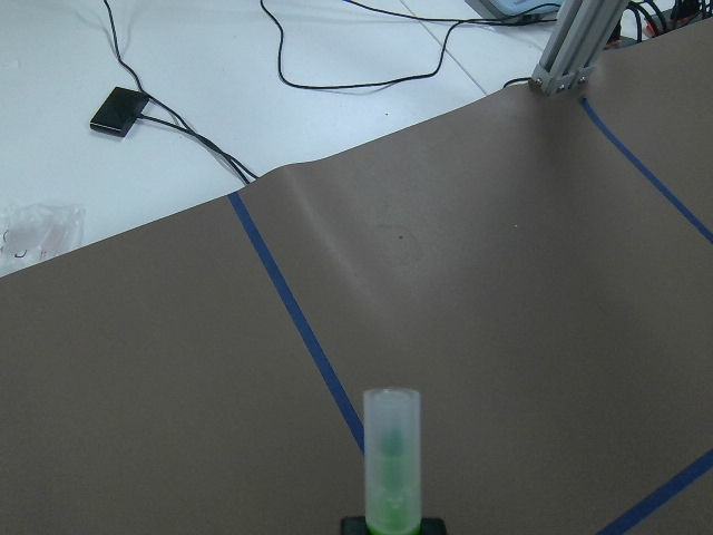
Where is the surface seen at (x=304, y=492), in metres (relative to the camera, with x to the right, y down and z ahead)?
(-0.037, 0.160, 0.372)

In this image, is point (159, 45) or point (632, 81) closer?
point (632, 81)

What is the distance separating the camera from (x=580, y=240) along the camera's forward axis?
1.634ft

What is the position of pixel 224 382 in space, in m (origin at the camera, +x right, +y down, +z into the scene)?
(-0.104, 0.089, 0.407)

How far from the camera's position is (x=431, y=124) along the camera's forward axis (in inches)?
21.93

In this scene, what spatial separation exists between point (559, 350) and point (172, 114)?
1.814ft

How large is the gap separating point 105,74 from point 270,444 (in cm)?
58.4

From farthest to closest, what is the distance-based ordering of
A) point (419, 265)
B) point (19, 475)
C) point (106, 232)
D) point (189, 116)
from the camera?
point (189, 116) > point (106, 232) > point (419, 265) > point (19, 475)

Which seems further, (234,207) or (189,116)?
(189,116)

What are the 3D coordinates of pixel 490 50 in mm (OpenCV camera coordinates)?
(204, -333, 786)

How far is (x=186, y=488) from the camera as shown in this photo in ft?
1.208

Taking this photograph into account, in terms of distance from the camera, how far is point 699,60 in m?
0.644

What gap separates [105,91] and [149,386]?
0.473 m

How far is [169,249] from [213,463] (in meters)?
0.191

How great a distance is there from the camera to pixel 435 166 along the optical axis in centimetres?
52.9

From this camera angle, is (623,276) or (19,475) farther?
(623,276)

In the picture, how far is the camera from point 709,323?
0.463m

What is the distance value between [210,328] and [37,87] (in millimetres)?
495

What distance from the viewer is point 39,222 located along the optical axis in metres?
0.584

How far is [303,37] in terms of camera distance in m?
0.776

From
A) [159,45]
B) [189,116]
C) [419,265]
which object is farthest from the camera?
[159,45]

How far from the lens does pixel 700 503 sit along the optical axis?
1.269 feet

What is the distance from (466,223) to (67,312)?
0.361 meters
